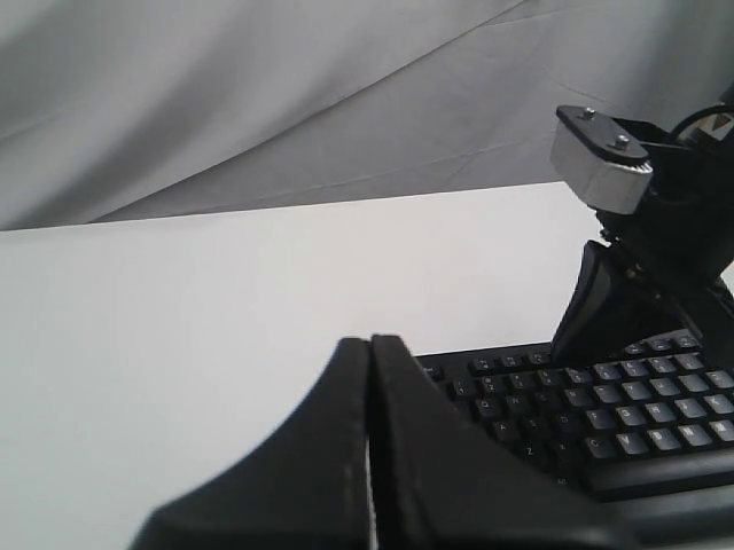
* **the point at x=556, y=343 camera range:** 33.2 centimetres
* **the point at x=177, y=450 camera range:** 35.7 centimetres
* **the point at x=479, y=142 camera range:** 109.7 centimetres
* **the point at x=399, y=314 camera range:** 46.8 centimetres
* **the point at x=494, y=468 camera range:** 6.7 centimetres
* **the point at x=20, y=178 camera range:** 90.1 centimetres
